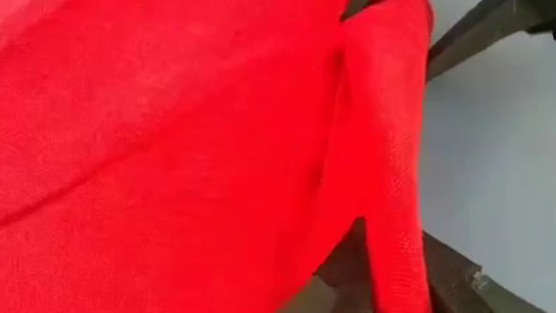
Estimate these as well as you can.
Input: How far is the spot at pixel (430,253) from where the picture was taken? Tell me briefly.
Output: The camera is 7.8 centimeters from the spot at pixel (430,253).
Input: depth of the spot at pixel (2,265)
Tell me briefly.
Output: I'd estimate 11.2 centimeters.
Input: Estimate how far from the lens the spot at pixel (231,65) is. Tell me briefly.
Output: 16.0 centimeters from the camera.
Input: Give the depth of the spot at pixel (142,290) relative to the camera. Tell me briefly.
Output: I'd estimate 11.7 centimeters.
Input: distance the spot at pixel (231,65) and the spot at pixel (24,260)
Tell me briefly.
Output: About 8.6 centimeters apart.
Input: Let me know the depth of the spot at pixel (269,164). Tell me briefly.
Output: That's 14.5 centimeters.
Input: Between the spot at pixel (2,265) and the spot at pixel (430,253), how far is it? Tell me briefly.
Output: It's about 9.8 centimeters.
